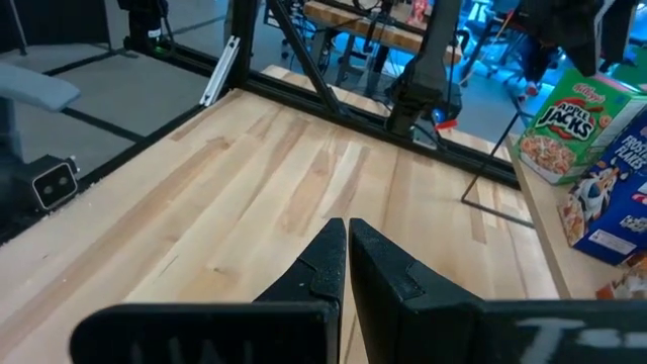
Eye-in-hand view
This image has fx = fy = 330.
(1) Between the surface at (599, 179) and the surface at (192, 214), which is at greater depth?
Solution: The surface at (192, 214)
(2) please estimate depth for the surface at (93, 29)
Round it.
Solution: About 291 cm
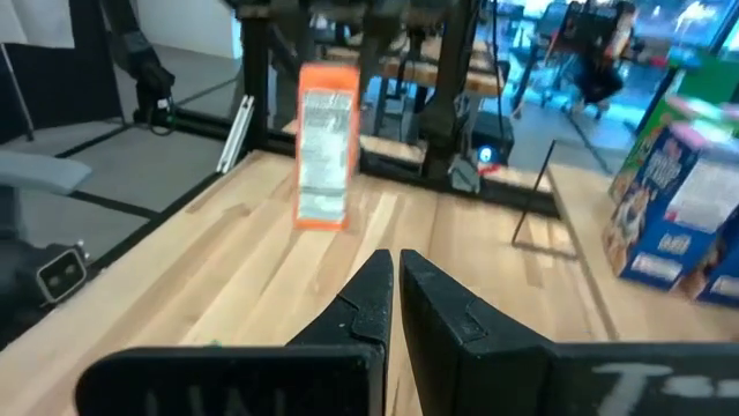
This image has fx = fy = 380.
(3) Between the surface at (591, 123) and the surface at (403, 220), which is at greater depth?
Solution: The surface at (591, 123)
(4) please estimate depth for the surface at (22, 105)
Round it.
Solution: About 262 cm
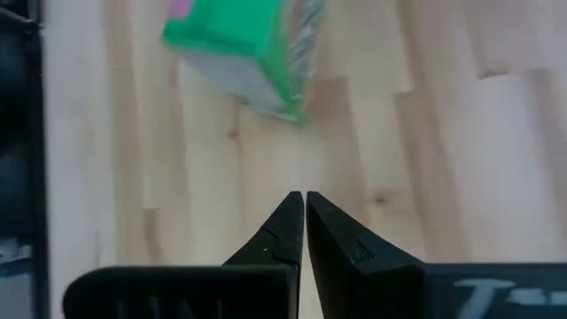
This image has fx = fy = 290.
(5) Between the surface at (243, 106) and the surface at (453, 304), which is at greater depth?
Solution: The surface at (243, 106)
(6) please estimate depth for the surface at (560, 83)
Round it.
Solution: About 19 cm
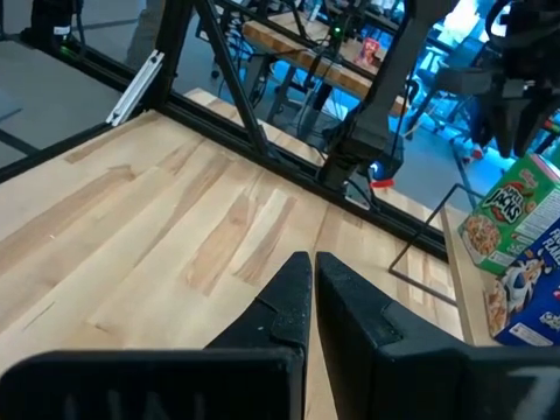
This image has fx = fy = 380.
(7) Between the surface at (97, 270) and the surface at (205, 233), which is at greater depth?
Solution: The surface at (205, 233)
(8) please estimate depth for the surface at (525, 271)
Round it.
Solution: About 34 cm
